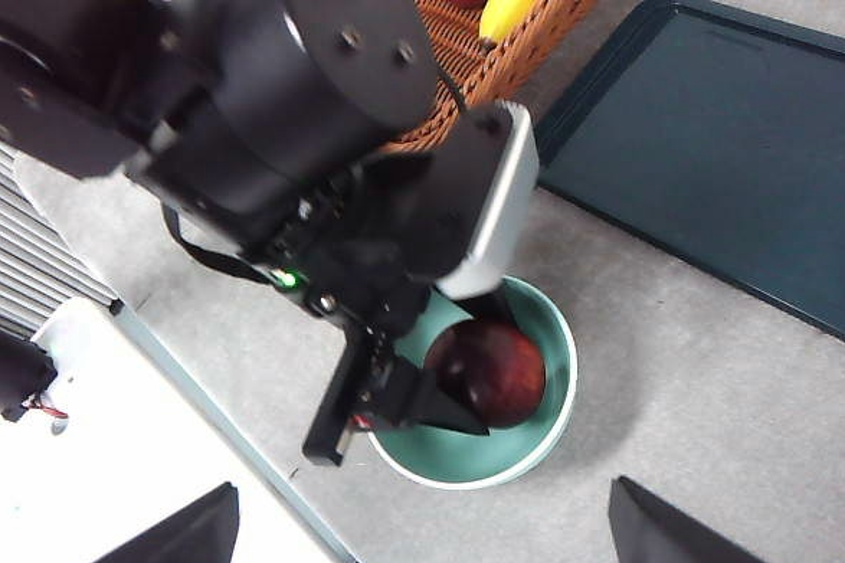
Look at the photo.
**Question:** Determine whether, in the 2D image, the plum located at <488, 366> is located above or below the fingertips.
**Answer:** Above

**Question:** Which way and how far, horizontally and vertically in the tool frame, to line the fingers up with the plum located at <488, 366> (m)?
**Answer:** Right by 0.03 metres, then down by 0.05 metres

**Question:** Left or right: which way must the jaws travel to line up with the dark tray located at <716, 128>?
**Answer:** Right

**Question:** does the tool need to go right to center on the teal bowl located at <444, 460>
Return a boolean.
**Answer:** True

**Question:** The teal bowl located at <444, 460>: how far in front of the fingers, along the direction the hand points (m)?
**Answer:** Approx. 0.21 metres

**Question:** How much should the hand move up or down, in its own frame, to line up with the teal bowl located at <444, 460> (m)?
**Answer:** Down by 0.12 metres

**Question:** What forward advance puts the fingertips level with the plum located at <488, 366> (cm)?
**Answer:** Approx. 19 centimetres

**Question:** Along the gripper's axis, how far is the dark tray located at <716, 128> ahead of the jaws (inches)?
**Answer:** Approx. 12 inches

